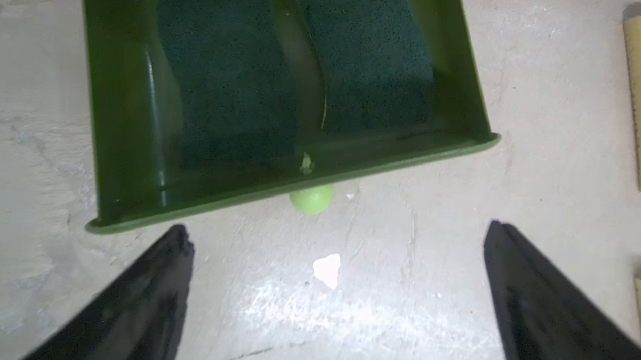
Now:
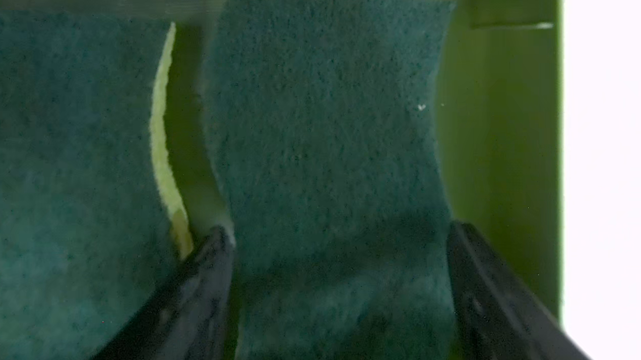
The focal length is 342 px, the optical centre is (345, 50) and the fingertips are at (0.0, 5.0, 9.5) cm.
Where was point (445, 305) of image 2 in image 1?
[426, 77]
